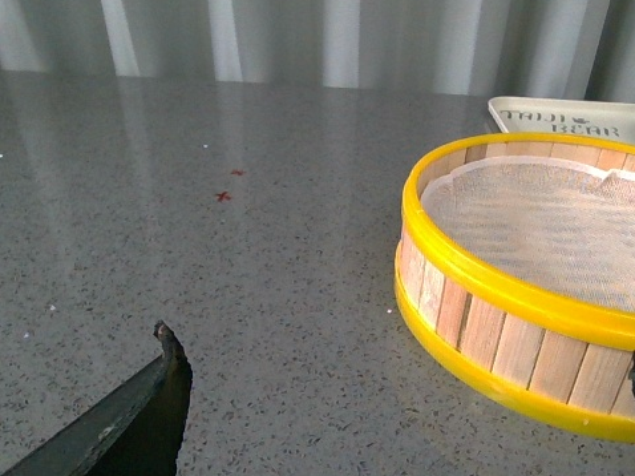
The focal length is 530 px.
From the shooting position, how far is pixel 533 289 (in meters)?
0.22

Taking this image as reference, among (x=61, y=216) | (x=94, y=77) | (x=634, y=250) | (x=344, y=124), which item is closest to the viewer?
(x=634, y=250)

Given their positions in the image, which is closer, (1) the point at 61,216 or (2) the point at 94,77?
(1) the point at 61,216

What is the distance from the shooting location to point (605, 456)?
0.723ft

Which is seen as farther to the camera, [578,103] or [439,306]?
[578,103]

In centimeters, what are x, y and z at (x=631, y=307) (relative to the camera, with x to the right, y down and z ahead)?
(16.6, 3.7, 26.6)

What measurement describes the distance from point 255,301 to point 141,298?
6.8 centimetres

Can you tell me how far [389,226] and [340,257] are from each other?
2.22 inches

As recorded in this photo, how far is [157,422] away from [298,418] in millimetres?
167

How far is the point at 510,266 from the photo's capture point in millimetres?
299

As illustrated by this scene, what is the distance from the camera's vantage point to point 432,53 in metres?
0.70

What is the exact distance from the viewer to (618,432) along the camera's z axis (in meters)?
0.22

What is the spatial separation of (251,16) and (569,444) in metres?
0.63

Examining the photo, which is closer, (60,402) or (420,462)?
(420,462)

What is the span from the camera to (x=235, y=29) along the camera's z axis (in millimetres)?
693

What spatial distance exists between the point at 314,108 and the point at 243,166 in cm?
20.1

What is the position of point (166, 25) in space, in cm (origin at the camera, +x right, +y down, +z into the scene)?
(-19.9, -28.2, 72.8)

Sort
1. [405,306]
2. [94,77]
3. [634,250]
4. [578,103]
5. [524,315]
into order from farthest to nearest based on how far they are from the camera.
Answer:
[94,77]
[578,103]
[634,250]
[405,306]
[524,315]

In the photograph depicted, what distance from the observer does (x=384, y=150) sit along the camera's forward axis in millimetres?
531

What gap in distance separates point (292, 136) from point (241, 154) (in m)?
0.07

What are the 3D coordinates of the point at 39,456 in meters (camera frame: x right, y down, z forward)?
(-0.036, 0.029, 0.071)

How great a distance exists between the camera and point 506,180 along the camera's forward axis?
37.9 cm

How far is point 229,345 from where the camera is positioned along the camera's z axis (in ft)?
0.93
